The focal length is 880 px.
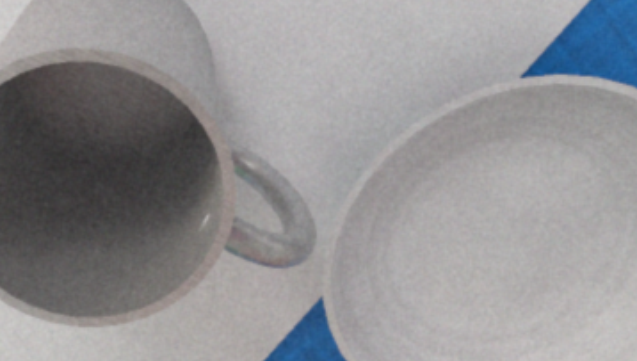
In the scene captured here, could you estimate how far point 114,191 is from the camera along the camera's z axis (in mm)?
301

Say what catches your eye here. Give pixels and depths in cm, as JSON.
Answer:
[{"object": "mug", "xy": [104, 160], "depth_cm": 31.9}, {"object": "bowl", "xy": [525, 251], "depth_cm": 36.2}]

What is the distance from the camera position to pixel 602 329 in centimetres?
37.1

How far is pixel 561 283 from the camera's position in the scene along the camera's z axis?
14.60 inches

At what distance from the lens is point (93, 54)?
197 mm

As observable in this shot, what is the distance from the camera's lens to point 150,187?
0.297 metres
